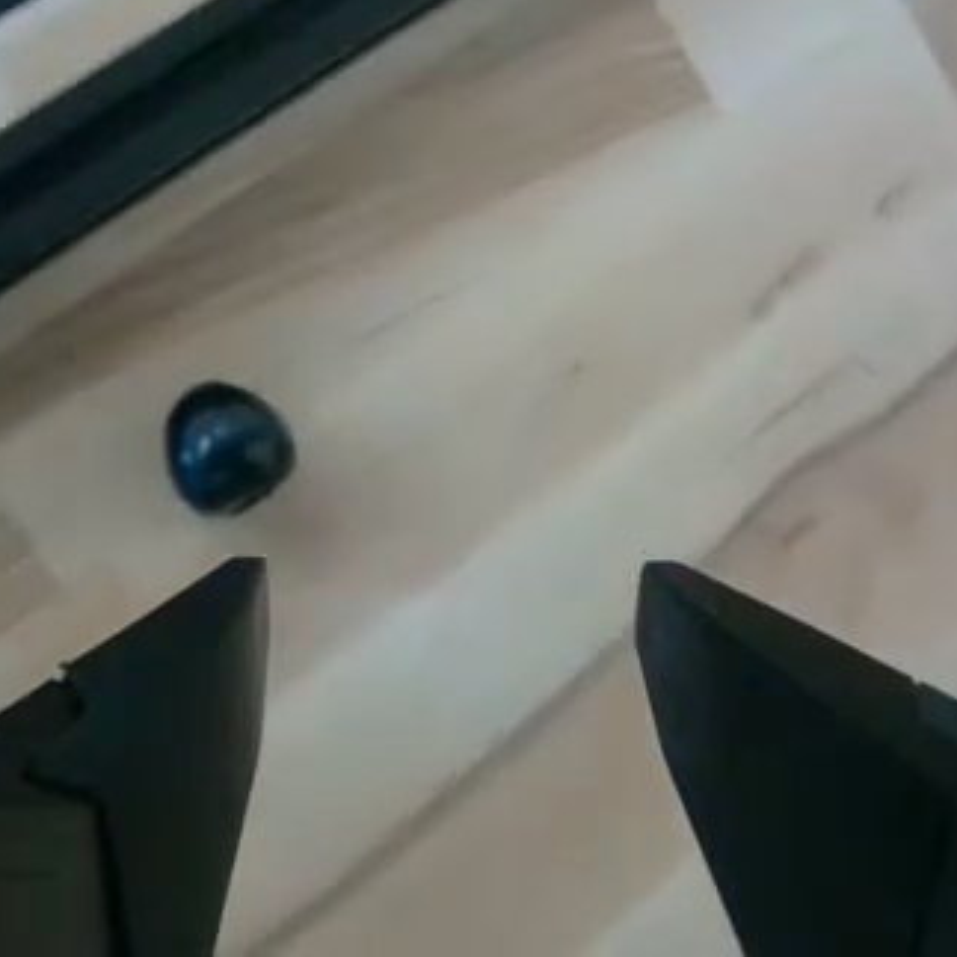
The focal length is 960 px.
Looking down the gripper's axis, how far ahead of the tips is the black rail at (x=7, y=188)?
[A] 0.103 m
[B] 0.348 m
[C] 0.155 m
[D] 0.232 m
[A]
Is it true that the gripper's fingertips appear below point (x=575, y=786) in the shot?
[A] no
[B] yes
[A]
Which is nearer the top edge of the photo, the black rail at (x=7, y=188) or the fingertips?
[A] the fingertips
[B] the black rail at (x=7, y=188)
[B]
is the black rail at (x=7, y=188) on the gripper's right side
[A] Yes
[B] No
[B]
